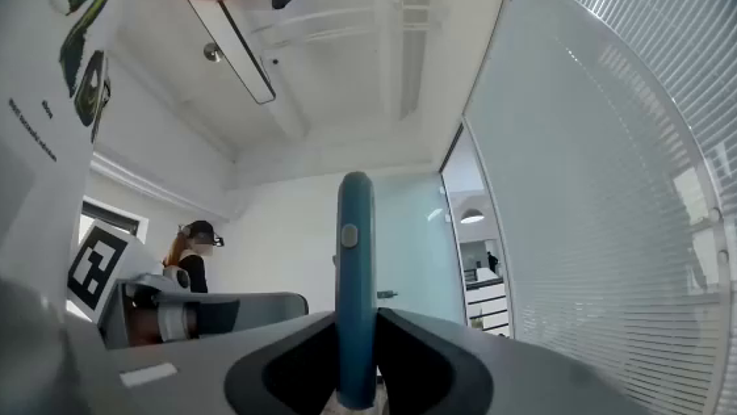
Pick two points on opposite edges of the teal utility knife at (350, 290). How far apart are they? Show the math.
Real size ≈ 1.8 cm
Opposite edges: (335, 290), (375, 290)
Size in pixels = 375 - 335 = 40 px
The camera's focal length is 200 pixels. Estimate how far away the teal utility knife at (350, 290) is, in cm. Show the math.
Distance = focal length * real size / size in pixels = 200 * 1.8 / 40 = 9.0 cm
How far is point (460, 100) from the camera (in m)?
1.453
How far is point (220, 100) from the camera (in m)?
2.112
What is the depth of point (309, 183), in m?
2.603
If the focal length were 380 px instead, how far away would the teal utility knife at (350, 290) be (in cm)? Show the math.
Distance = focal length * real size / size in pixels = 380 * 1.8 / 40 = 17.1 cm
